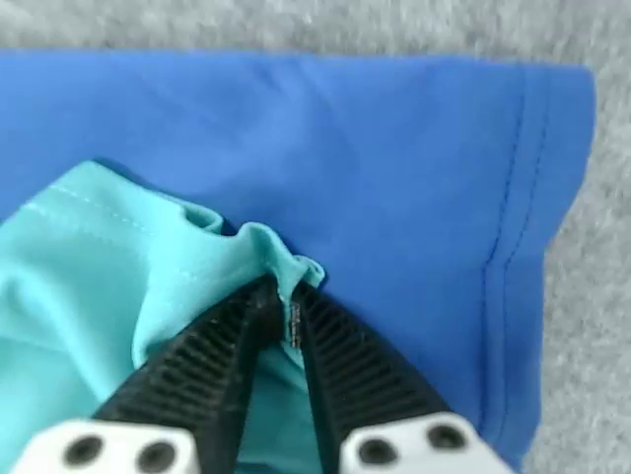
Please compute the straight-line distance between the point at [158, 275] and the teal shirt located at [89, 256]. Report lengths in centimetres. 1.8 cm.
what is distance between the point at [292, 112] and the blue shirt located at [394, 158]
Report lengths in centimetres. 3.0 cm.
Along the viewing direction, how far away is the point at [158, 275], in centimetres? 11.6 cm.
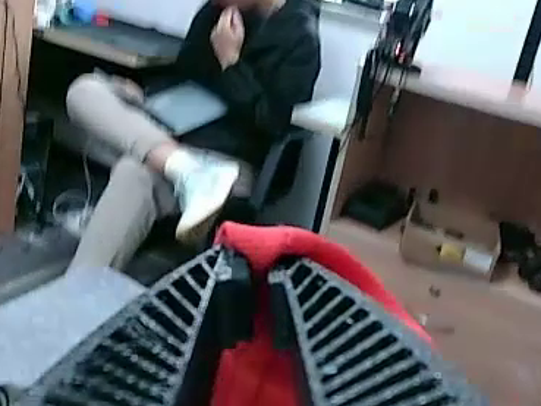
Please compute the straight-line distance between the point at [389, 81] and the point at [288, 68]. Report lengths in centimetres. 49.4 cm.
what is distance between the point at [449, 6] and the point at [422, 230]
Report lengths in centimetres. 82.9 cm.
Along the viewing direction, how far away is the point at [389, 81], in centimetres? 120.3 cm.
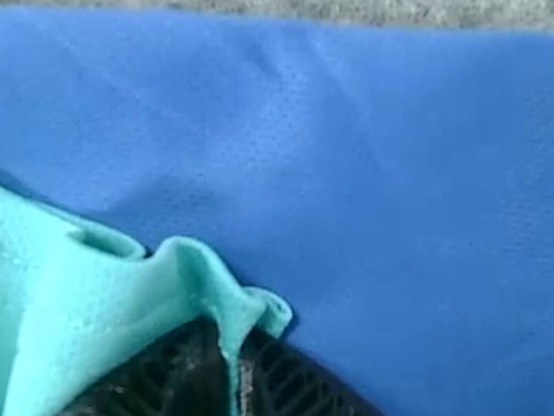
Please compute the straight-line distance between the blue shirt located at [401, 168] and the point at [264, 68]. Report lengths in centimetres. 2.8 cm.
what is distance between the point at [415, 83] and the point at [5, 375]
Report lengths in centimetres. 8.3 cm.
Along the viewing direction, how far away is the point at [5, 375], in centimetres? 11.5 cm.
